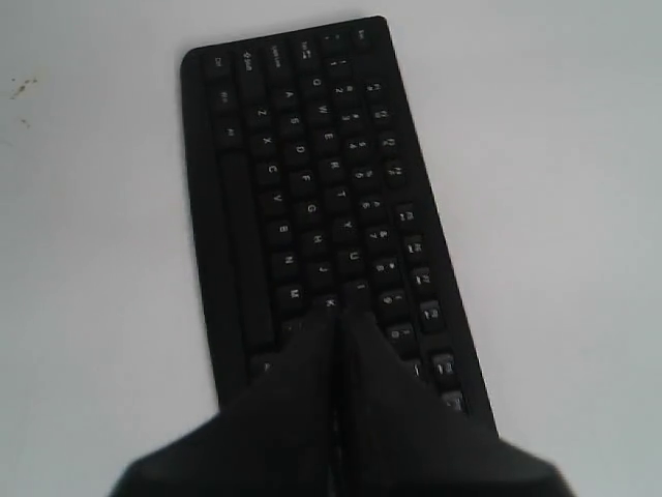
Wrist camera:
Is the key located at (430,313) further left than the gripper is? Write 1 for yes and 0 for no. 0
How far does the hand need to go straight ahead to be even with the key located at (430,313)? 5.7 in ahead.
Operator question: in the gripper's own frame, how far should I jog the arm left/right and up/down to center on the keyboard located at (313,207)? Shift 0.4 in to the left and 0.8 in down.
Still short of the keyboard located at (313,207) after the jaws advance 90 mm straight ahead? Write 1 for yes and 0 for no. 1
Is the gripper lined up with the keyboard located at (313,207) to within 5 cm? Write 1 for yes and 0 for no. 1
